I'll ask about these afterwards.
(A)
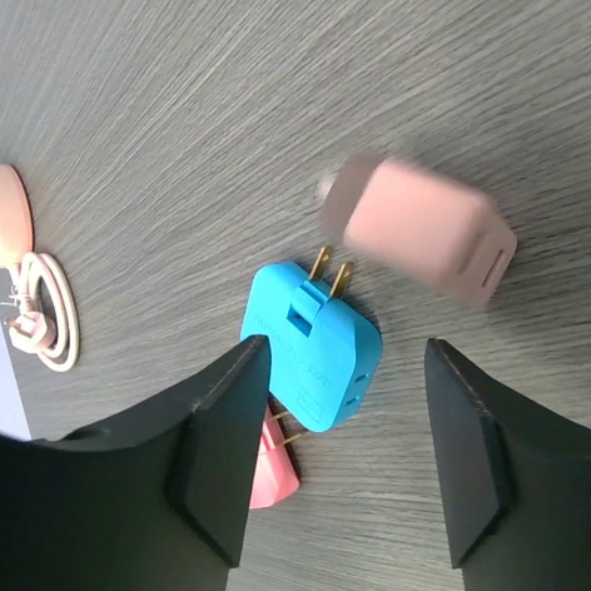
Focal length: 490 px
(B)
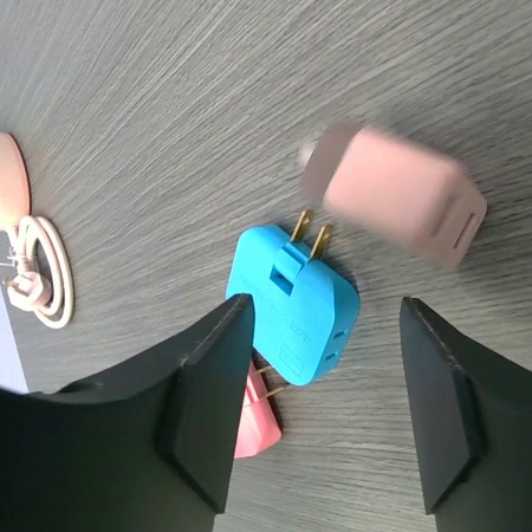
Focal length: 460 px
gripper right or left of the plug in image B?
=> right
